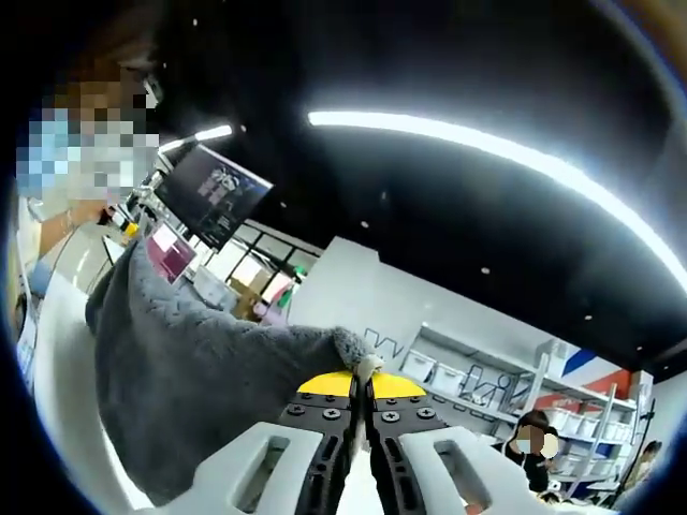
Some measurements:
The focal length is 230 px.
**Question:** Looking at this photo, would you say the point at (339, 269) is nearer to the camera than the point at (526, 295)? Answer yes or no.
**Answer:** No

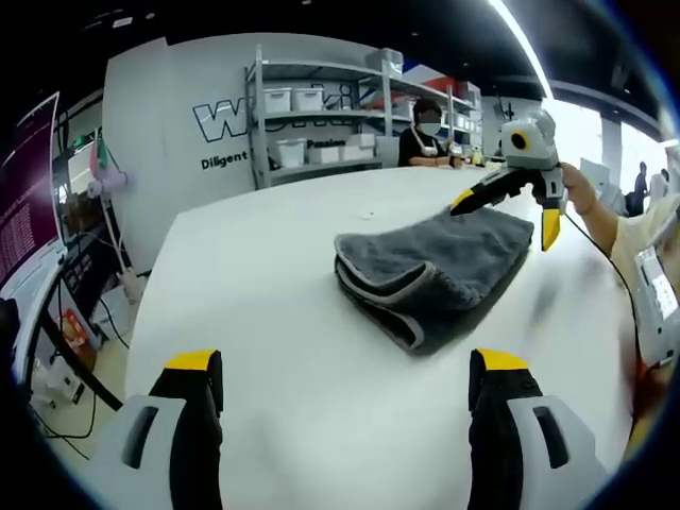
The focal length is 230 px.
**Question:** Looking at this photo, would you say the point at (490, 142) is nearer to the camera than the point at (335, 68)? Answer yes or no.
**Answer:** No

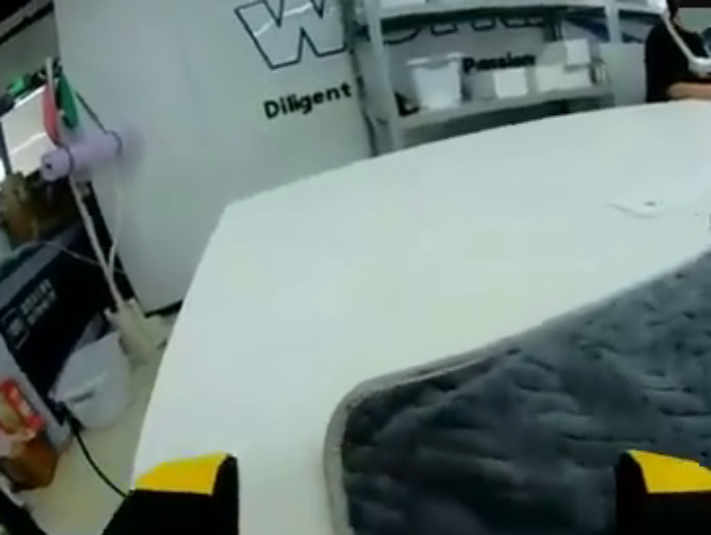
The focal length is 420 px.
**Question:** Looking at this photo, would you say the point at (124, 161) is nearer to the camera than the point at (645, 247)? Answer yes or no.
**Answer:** No

